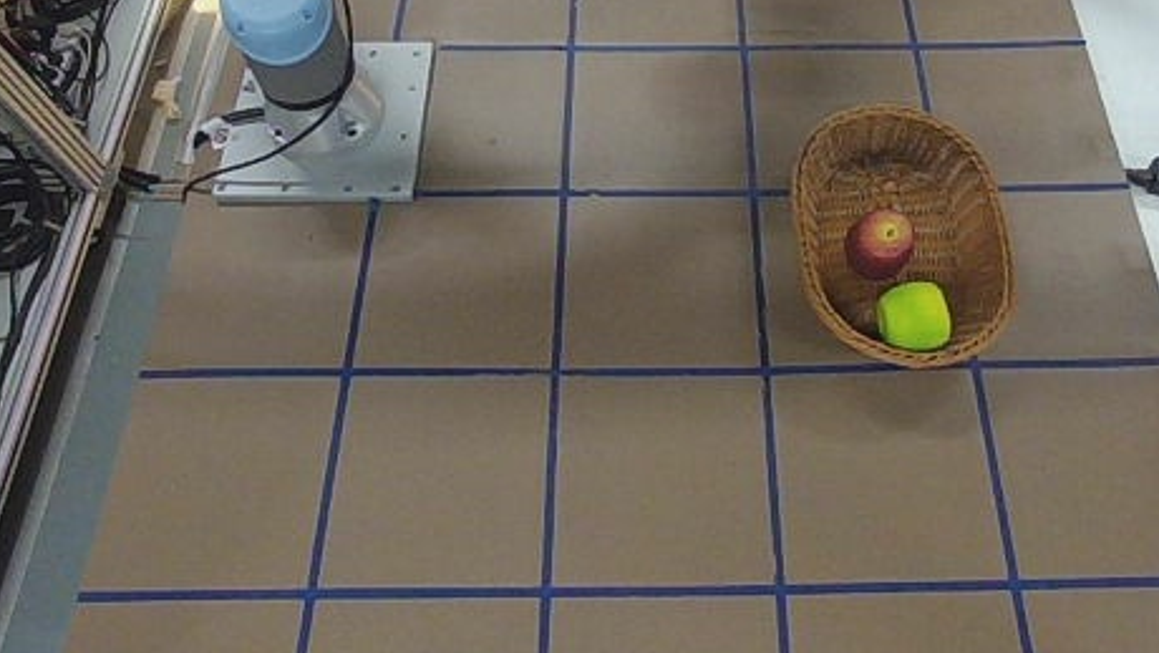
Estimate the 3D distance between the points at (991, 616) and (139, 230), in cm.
192.8
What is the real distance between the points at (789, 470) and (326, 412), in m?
0.518
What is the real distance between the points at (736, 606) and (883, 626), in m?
0.146
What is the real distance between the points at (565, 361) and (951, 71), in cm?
66.4
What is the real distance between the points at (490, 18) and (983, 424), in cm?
85.1
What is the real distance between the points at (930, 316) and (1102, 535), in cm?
28.5
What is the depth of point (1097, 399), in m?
1.041
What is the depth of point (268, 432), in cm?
103.2
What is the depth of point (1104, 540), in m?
0.966
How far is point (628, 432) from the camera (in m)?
1.029
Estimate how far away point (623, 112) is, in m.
1.249
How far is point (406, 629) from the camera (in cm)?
93.1
